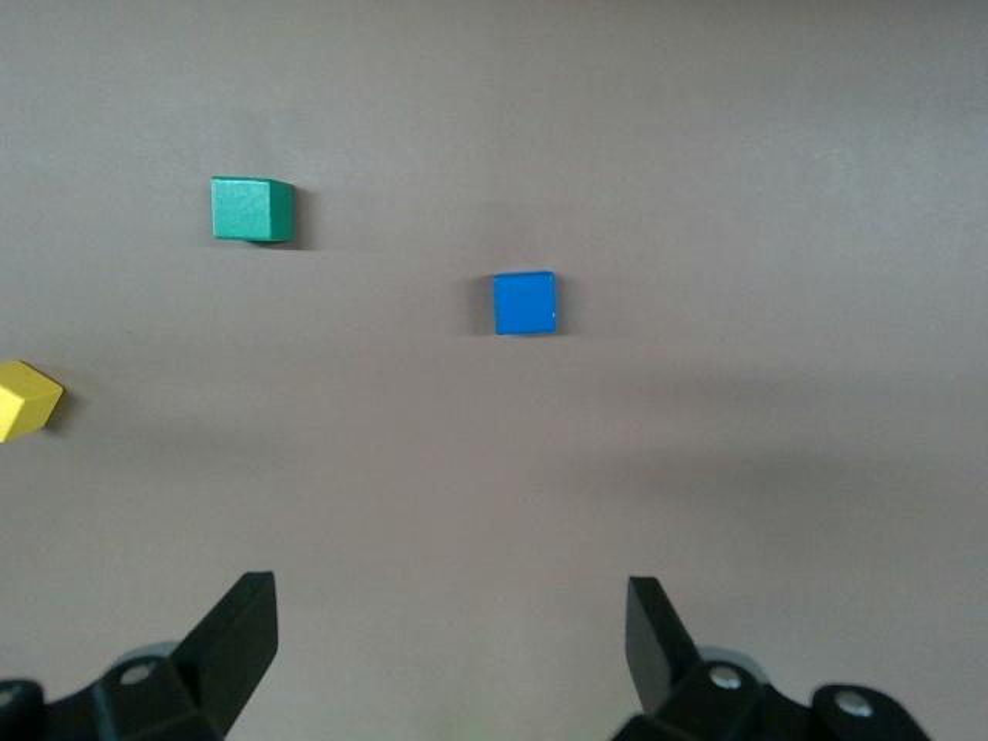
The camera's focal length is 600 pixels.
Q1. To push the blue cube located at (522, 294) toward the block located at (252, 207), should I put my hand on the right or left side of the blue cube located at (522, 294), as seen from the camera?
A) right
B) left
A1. A

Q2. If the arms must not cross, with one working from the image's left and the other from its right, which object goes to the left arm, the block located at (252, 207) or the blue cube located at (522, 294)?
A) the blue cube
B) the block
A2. B

